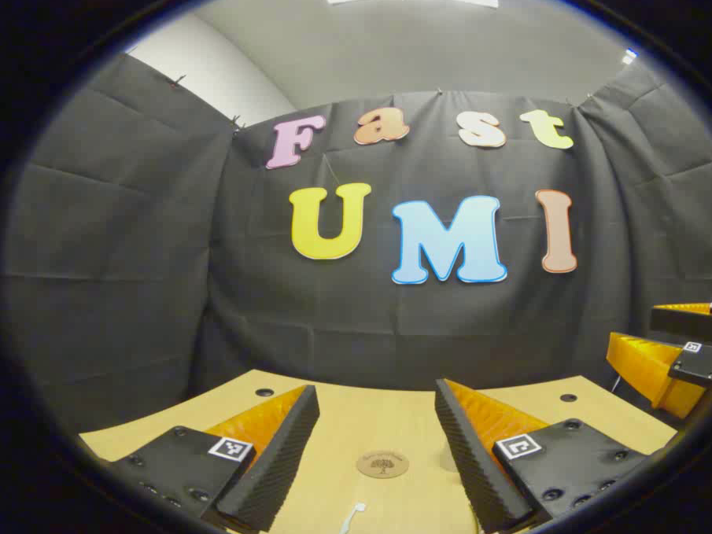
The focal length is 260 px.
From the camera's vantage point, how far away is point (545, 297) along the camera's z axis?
70.1 cm

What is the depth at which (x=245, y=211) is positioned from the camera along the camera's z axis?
109.1 cm

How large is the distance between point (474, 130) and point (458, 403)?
1151 mm

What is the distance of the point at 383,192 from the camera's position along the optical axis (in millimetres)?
938

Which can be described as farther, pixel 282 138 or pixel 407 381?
pixel 282 138

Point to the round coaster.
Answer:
(382,464)

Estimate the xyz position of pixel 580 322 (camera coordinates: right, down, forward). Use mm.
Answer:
(840, 233, 643)

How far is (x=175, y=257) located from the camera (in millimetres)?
924

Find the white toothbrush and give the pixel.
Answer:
(345, 525)

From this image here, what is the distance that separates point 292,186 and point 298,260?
1.260 feet

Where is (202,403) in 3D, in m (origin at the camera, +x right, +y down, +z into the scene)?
(-0.466, 0.448, 0.533)

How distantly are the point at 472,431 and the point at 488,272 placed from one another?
0.819 m

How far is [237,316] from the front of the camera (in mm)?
1040

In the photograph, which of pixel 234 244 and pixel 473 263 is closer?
pixel 473 263

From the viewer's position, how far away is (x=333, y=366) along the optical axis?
3.019 feet

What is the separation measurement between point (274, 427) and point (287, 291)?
937mm

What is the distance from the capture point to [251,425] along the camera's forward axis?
0.090 meters

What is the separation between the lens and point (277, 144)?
43.61 inches

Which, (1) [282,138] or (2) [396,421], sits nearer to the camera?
(2) [396,421]
